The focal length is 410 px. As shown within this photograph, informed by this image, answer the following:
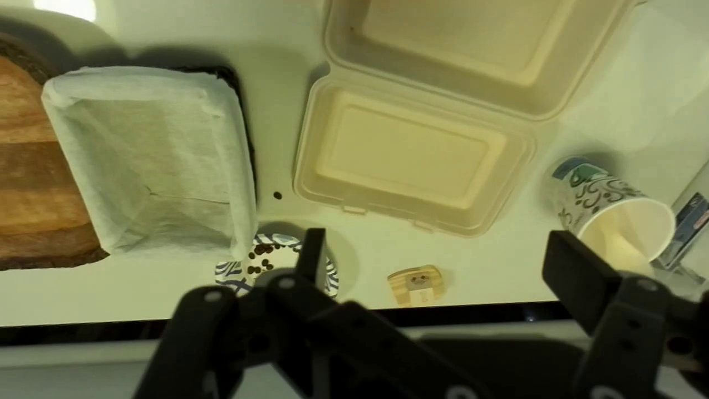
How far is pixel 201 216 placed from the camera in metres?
0.45

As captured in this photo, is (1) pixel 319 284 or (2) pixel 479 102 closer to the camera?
(1) pixel 319 284

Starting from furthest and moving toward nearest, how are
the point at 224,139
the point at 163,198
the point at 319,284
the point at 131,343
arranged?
the point at 131,343
the point at 163,198
the point at 224,139
the point at 319,284

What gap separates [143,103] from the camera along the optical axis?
1.311 feet

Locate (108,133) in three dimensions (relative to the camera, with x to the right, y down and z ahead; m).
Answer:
(-0.233, -0.062, 0.389)

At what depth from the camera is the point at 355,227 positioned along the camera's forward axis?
50.3cm

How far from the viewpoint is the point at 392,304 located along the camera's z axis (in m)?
0.58

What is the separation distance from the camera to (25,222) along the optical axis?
0.46 metres

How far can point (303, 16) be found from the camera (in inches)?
14.72

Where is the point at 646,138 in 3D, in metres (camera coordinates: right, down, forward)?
(0.317, -0.066, 0.442)

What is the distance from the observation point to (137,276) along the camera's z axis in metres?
0.55

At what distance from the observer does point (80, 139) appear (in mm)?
352

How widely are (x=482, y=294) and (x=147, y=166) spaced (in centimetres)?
45.4

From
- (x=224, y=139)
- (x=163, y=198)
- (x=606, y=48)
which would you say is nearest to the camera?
(x=224, y=139)

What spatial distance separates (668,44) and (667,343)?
0.40m

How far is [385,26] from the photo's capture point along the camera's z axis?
378mm

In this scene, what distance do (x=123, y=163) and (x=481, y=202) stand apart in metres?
0.39

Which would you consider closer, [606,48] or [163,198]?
[606,48]

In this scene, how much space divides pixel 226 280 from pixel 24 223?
230 mm

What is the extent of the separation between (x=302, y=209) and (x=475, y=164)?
20.6cm

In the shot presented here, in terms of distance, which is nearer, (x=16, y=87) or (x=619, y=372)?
(x=619, y=372)

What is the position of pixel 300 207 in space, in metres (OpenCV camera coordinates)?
(-0.064, 0.009, 0.485)

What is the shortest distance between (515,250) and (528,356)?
47.0 cm
